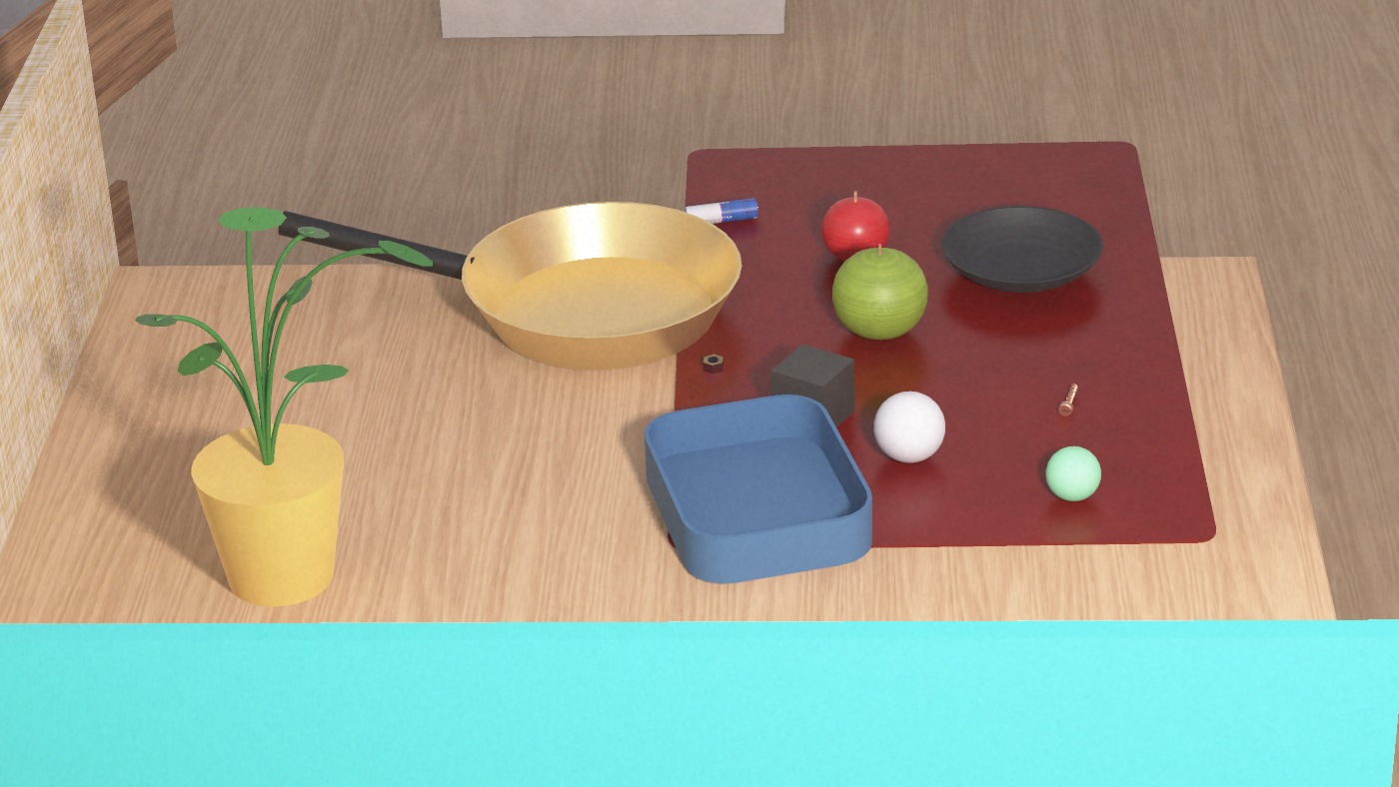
(1) Of the two, the ball seen at (1073, 473) and the battery seen at (725, 211), which one is farther back? Reply in plain English.
Solution: Probably the battery.
(2) Distance from the pan seen at (582, 280) to the battery seen at (725, 211)? Reply in plain English.
Solution: Just about 0.16 meters.
(3) Seen from the camera, which is farther off, the point at (300, 513) or the pan seen at (582, 280)? Reply in plain English.
Solution: I'd go with the pan seen at (582, 280).
(4) Need depth of the bowl seen at (1021, 248) from the camera. Reply in plain English.
Solution: 2.85 meters or so.
(5) Range to the point at (975, 167)? Reply in plain English.
Solution: Somewhere near 2.99 meters.
(6) Let me know the depth of the point at (744, 512). Reply in plain English.
Solution: It's 2.50 meters away.
